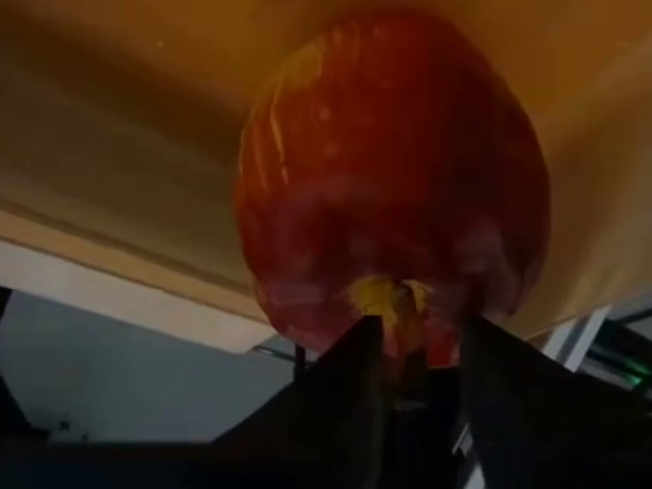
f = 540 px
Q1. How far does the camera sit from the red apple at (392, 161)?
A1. It's about 4.4 in away.

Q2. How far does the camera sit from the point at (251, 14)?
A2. It's about 6.1 in away.

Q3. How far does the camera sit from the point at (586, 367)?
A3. It's about 12.4 in away.

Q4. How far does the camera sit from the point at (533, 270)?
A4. It's about 5.0 in away.

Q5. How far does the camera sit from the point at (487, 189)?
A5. It's about 4.5 in away.

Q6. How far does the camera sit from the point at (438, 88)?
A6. It's about 4.7 in away.

